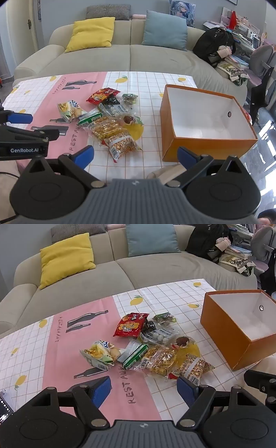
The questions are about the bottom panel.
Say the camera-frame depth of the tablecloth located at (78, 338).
49.4 centimeters
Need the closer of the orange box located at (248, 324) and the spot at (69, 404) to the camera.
The spot at (69, 404)
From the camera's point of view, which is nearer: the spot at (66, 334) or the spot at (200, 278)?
The spot at (66, 334)
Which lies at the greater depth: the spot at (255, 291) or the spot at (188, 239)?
The spot at (188, 239)
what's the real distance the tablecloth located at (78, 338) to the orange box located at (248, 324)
62.4 centimeters
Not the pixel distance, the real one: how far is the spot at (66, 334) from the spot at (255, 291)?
73.6 centimeters
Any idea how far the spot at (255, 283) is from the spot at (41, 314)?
151.4 centimeters
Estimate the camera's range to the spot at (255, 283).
90.4 centimeters
